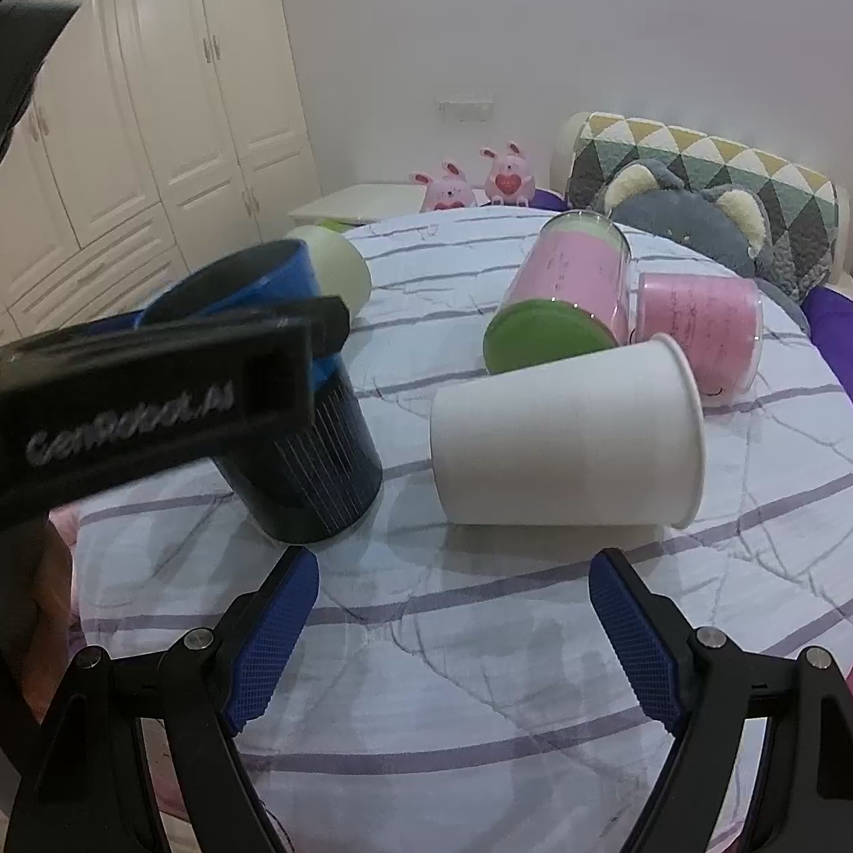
Input: Ignore everything else; how wide is the white paper cup seen at (590, 439)? Tell me briefly.
Output: The white paper cup seen at (590, 439): about 0.06 metres.
Input: Distance of the plush toy seen at (511, 182) from the lens? Tell me briefly.
Output: It's about 0.79 metres away.
Input: Say the depth of the pink cup seen at (712, 315). Tell me briefly.
Output: Depth: 0.18 metres.
